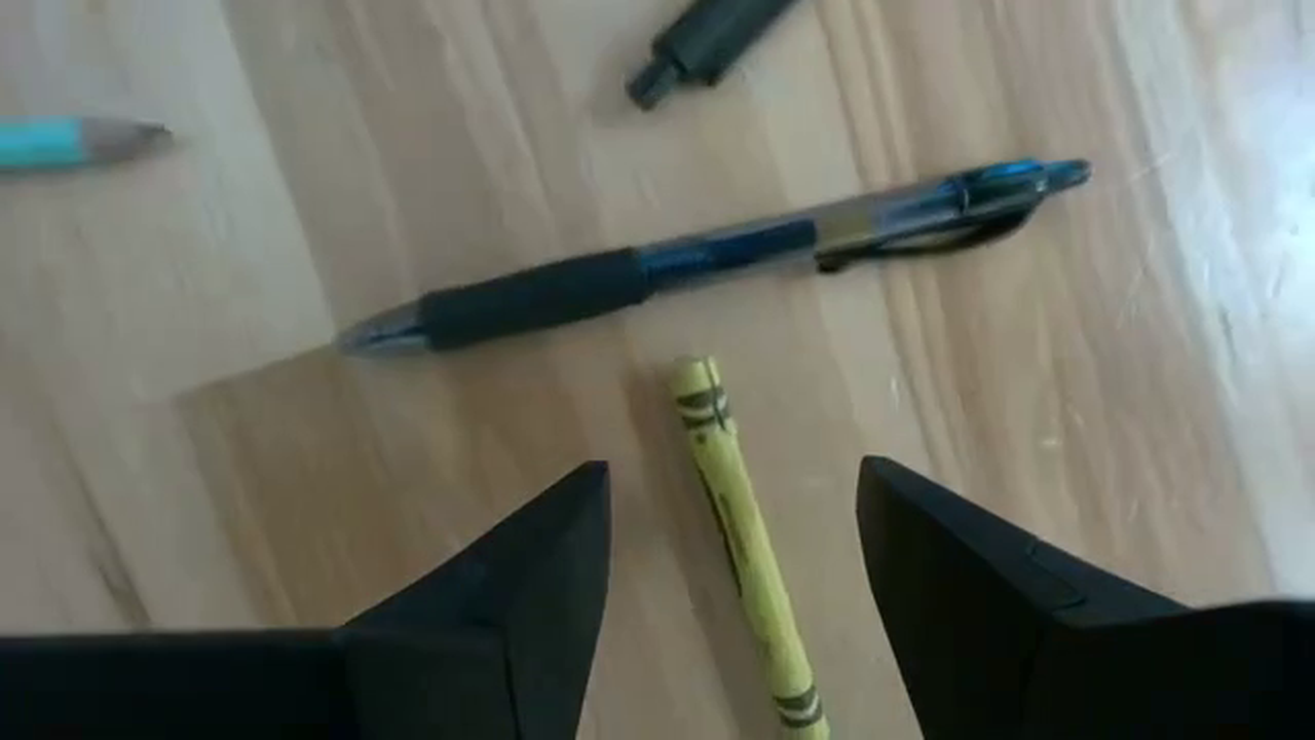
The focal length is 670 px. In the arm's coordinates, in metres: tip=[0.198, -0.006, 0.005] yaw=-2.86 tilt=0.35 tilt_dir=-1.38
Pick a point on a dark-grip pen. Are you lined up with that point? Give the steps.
Dark-grip pen: at (699, 262)
Going straight down, the gripper lands at: (725, 471)
Gap right in the image ≈ -0.006 m
Gap up in the image ≈ 0.038 m
Image right, in the arm's axes = (cos(yaw), sin(yaw)) = (cos(-2.86), sin(-2.86)) = (-0.961, -0.278)
Image up, in the arm's axes = (-sin(yaw), cos(yaw)) = (0.278, -0.961)
Move = gap right · image right + gap up · image up = -0.006 · (-0.961, -0.278) + 0.038 · (0.278, -0.961) = (0.016, -0.035) m
Goal = tip + move = (0.198, -0.006) + (0.016, -0.035) = (0.214, -0.041) m
Distance to move = √(0.016² + (-0.035)²) = 0.038 m
Lined up (within 0.02 m)? 0.038 ≥ 0.02, so no
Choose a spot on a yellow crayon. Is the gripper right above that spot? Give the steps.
Yellow crayon: at (744, 553)
Going straight down, the gripper lands at: (725, 471)
Gap right in the image ≈ 0.004 m
Gap up in the image ≈ -0.016 m
Image right, in the arm's axes = (cos(yaw), sin(yaw)) = (cos(-2.86), sin(-2.86)) = (-0.961, -0.278)
Image up, in the arm's axes = (-sin(yaw), cos(yaw)) = (0.278, -0.961)
Move = gap right · image right + gap up · image up = 0.004 · (-0.961, -0.278) + (-0.016) · (0.278, -0.961) = (-0.008, 0.014) m
Goal = tip + move = (0.198, -0.006) + (-0.008, 0.014) = (0.190, 0.008) m
Distance to move = √((-0.008)² + 0.014²) = 0.016 m
Lined up (within 0.02 m)? 0.016 < 0.02, so yes
